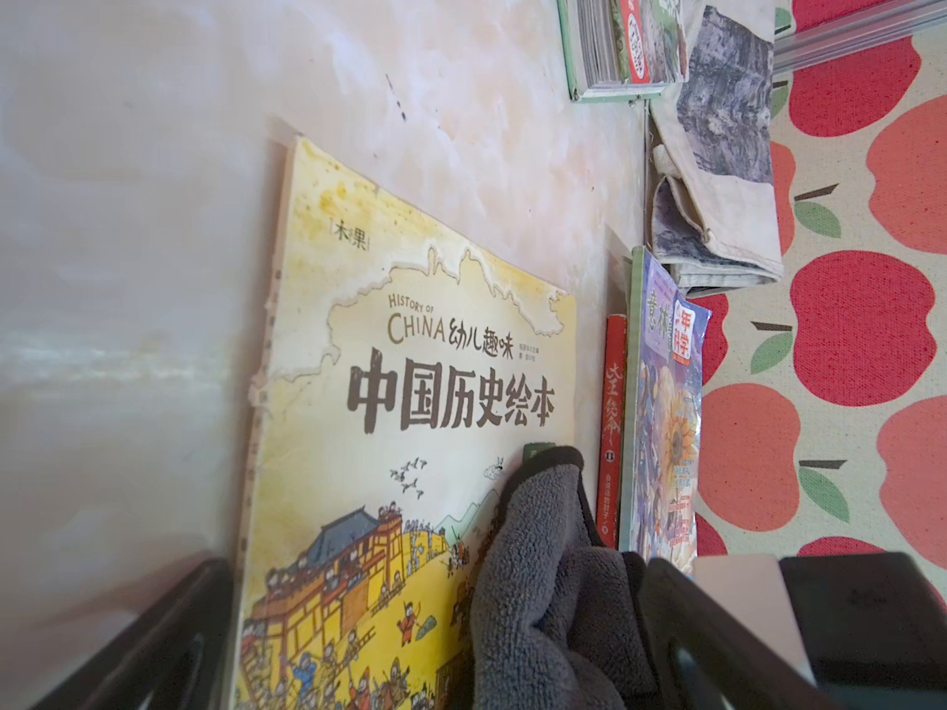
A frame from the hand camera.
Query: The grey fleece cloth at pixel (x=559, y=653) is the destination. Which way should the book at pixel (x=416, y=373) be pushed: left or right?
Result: right
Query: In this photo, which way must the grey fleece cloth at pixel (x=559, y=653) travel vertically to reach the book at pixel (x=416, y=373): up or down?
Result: up
